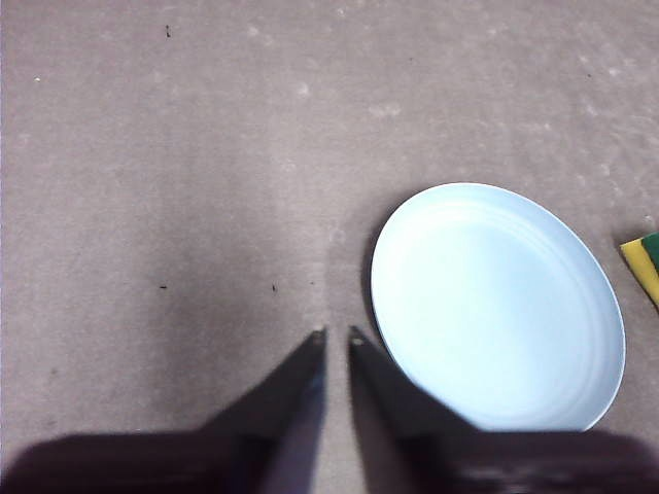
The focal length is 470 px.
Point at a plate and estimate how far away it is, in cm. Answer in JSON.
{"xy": [495, 304], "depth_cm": 36.5}
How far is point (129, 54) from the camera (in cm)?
40.1
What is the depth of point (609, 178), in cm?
47.7
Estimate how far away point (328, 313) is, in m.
0.333
